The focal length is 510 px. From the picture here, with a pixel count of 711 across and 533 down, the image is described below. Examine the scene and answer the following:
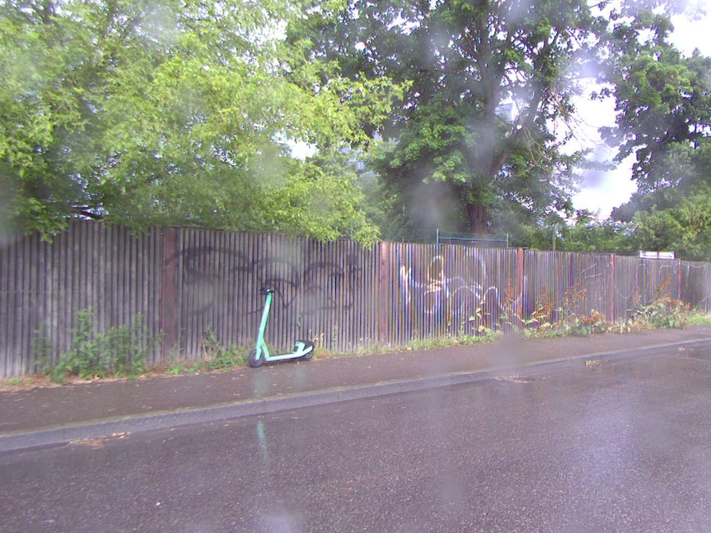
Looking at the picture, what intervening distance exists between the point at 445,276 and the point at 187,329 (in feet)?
17.7

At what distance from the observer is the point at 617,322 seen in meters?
13.2

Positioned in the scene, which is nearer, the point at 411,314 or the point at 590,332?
the point at 411,314

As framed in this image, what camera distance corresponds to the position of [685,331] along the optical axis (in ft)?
41.3

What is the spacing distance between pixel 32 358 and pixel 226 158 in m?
3.62

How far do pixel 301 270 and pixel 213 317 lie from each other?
1704 millimetres

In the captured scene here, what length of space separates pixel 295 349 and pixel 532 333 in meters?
6.33

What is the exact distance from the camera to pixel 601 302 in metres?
14.2

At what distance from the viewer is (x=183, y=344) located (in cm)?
807

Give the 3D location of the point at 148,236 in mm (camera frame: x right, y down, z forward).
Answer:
(-3062, -418, 7827)

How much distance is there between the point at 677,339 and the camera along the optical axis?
11665 mm

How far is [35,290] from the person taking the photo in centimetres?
709

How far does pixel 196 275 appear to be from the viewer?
27.1ft

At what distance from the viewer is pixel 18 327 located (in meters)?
6.95

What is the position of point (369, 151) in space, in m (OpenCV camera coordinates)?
(0.17, -1.34, 6.21)

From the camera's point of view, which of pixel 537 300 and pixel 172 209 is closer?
pixel 172 209

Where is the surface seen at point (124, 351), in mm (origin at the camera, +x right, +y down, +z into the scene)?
(-3131, 1113, 7186)

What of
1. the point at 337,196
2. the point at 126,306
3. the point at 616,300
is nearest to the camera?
the point at 126,306

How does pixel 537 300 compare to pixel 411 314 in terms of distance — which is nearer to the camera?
pixel 411 314

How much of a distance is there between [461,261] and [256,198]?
4.74 metres

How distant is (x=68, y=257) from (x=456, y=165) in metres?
14.2

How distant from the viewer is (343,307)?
9629 mm

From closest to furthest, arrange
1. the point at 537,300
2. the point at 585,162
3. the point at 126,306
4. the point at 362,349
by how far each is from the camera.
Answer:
the point at 126,306
the point at 362,349
the point at 537,300
the point at 585,162
